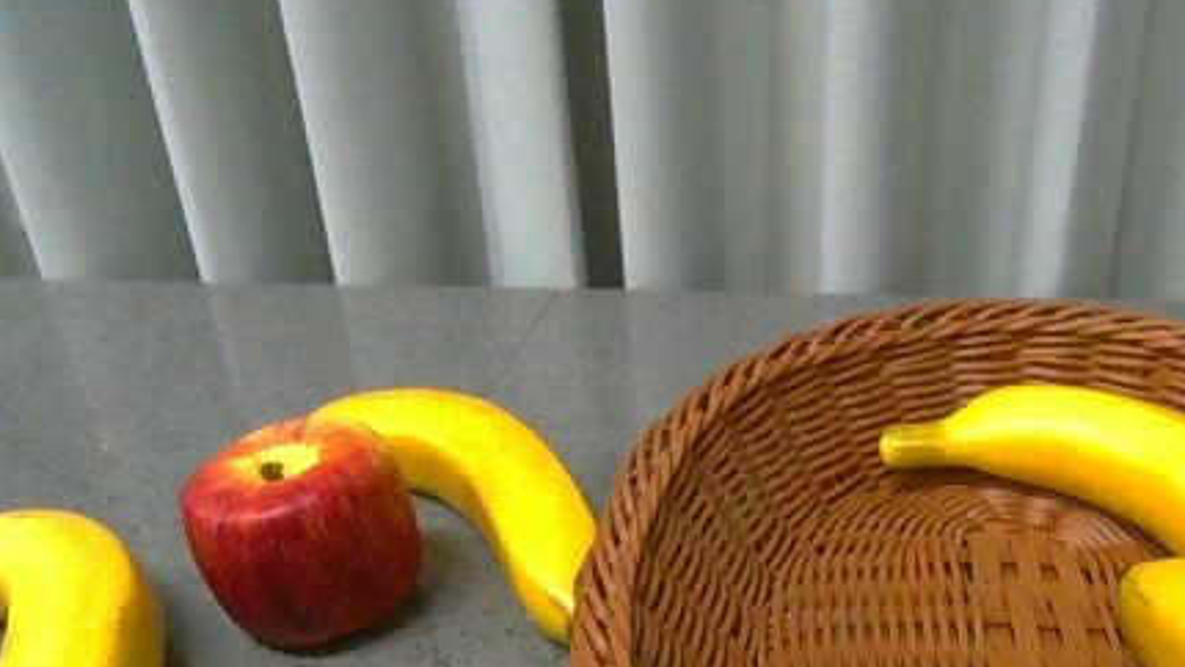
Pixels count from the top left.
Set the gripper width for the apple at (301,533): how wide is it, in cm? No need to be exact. I'd say 6 cm.
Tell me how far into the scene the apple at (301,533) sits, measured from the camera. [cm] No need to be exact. About 32 cm.
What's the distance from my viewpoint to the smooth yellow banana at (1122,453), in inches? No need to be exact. Roughly 14 in from the viewpoint.
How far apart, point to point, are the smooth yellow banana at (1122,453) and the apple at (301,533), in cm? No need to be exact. Around 26 cm, point to point.
